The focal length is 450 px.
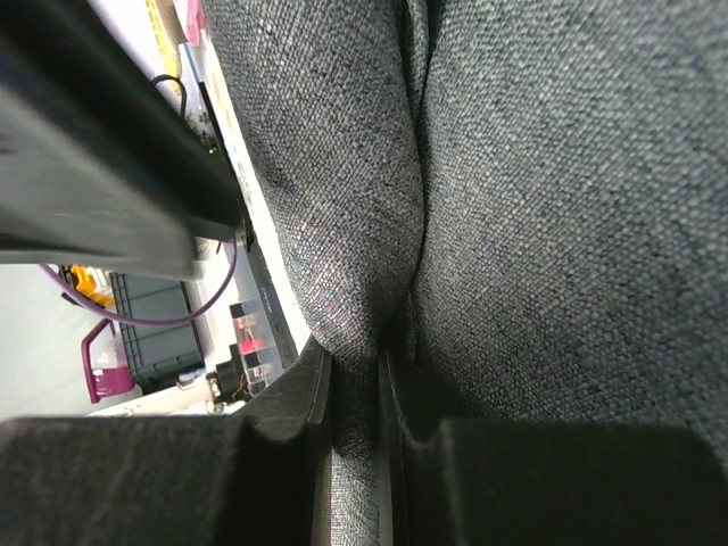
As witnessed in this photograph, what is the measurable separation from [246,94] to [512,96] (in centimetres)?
5.8

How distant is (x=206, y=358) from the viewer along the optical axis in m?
2.211

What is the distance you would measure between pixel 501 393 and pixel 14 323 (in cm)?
285.9

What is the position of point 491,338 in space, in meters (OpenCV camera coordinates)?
(0.027, 0.013, 0.096)

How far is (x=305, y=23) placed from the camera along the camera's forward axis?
0.280 feet

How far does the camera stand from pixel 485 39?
0.243ft

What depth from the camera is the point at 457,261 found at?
0.100 m

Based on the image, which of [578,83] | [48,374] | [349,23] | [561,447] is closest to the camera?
[561,447]

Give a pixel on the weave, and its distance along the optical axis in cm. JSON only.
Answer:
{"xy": [546, 229], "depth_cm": 7.4}

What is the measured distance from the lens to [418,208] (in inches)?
4.04

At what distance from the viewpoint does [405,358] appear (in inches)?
4.36

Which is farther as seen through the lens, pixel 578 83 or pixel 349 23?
pixel 349 23

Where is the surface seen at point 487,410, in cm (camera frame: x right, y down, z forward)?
(2.9, 3.1, 10.5)

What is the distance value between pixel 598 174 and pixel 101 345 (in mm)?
2482

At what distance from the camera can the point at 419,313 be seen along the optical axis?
0.123 meters

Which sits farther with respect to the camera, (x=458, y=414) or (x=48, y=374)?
(x=48, y=374)

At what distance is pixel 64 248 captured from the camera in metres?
0.085
